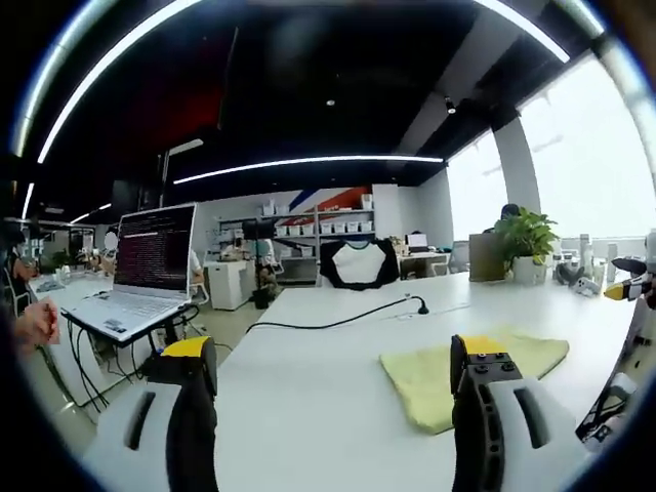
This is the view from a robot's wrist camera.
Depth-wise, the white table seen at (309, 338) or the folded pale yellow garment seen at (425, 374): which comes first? folded pale yellow garment
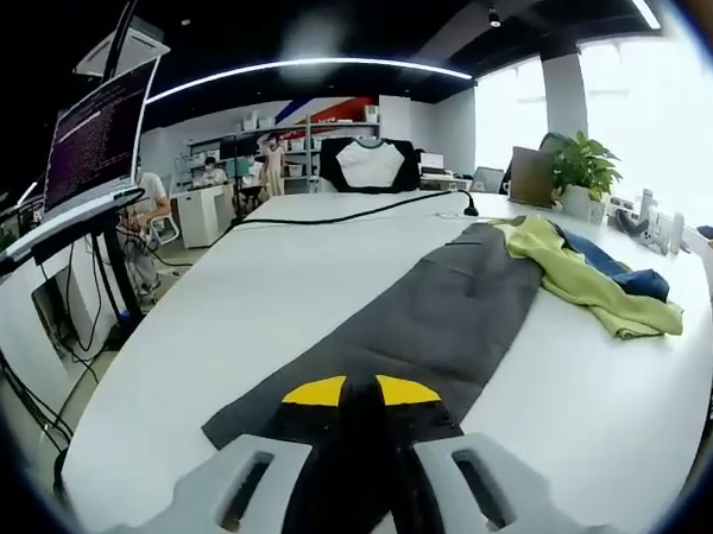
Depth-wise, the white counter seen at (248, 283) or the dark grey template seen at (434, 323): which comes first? dark grey template
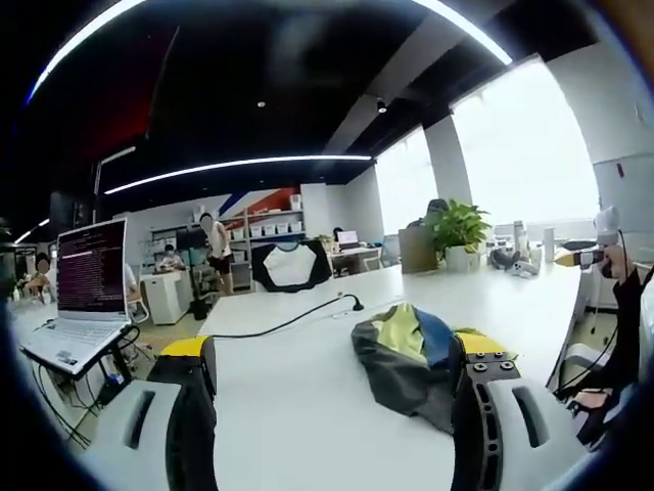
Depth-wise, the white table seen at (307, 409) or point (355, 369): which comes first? white table seen at (307, 409)
